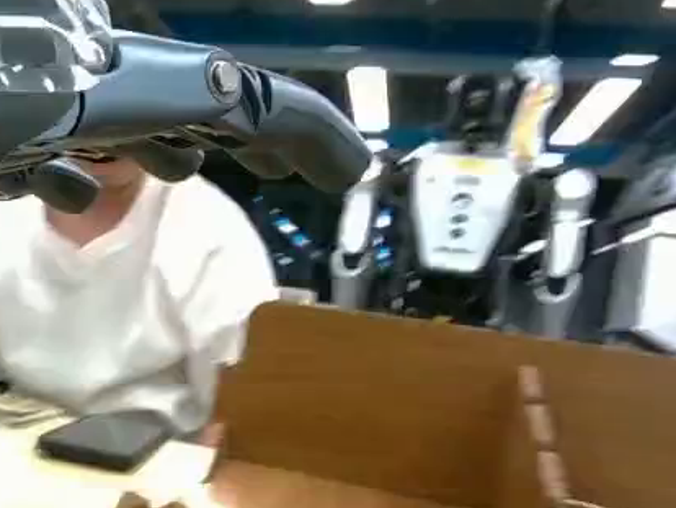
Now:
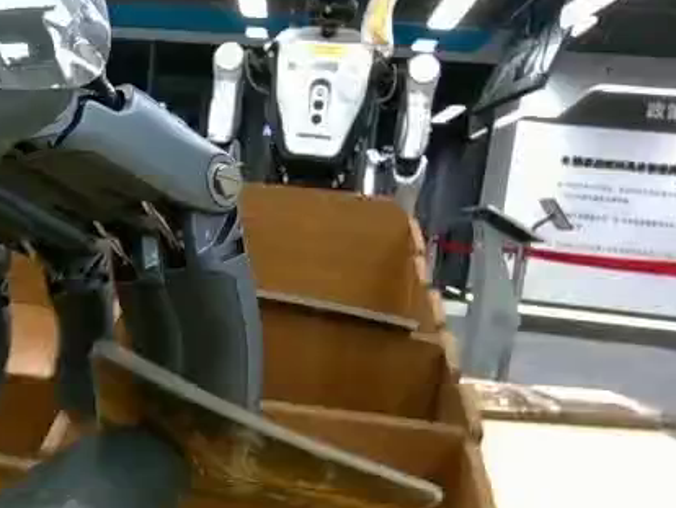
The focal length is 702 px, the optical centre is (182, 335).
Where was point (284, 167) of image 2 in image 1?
[420, 281]
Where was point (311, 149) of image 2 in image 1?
[450, 263]
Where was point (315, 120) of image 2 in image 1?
[455, 234]
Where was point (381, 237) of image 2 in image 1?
out of view
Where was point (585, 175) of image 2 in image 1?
out of view
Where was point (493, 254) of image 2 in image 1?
hidden
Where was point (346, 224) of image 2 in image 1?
out of view
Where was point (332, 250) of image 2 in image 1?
out of view
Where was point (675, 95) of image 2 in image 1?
out of view
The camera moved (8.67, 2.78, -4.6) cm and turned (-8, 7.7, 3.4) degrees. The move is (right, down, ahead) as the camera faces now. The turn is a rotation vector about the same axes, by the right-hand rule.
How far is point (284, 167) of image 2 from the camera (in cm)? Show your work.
Match in image 1: (420, 281)
Lens distortion: small
Without the rotation = (420, 281) rotated by (8, -7.7, -3.4) degrees = (316, 173)
Parallax in x = 316 - 284 = 32 px
Pixels from centre = 316 - 182 = 134 px
Depth = (focal length * move right - pixels from centre * move ahead) / parallax = (702 * 8.67 - 134 * (-4.6)) / 32 = (6086.34 - (-616.4)) / 32 = 6702.74 / 32 = 209.5 cm
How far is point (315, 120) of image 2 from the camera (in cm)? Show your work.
Match in image 1: (455, 234)
Lens distortion: small
Without the rotation = (455, 234) rotated by (8, -7.7, -3.4) degrees = (349, 124)
Parallax in x = 349 - 315 = 34 px
Pixels from centre = 349 - 182 = 167 px
Depth = (focal length * move right - pixels from centre * move ahead) / parallax = (702 * 8.67 - 167 * (-4.6)) / 34 = (6086.34 - (-768.2)) / 34 = 6854.54 / 34 = 201.6 cm
